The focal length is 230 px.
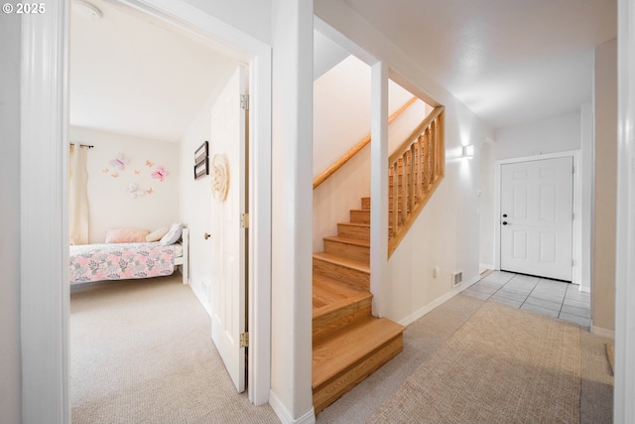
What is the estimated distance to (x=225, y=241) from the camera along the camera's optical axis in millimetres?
1679

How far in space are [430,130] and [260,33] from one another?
2.07 m

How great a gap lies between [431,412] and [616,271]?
1.17 meters

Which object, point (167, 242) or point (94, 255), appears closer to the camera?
point (94, 255)

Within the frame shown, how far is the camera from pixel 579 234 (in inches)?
134

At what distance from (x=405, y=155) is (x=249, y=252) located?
1.80 meters

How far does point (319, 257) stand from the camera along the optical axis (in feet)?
8.48

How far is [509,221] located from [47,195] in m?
5.45

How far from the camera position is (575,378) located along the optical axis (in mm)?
1542

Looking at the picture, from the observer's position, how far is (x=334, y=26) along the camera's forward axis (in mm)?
1609

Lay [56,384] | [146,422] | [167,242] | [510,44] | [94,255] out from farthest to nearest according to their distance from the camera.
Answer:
1. [167,242]
2. [94,255]
3. [510,44]
4. [146,422]
5. [56,384]

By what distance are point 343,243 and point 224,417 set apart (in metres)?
1.73

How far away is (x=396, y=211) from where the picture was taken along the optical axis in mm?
2264

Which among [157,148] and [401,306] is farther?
[157,148]

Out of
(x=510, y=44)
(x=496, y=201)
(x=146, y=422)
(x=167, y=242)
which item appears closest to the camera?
(x=146, y=422)

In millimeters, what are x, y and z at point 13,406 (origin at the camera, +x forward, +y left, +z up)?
(779, 1017, -651)

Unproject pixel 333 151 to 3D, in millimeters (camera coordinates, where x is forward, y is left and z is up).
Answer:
(2979, -209, 774)

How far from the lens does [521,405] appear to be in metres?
1.34

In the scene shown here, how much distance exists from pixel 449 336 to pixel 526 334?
70cm

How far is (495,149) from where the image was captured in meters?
4.23

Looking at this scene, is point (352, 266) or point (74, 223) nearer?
point (352, 266)

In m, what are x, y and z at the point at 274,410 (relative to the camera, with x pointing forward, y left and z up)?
(1.29, 0.24, -1.10)

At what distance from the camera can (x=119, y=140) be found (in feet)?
13.4
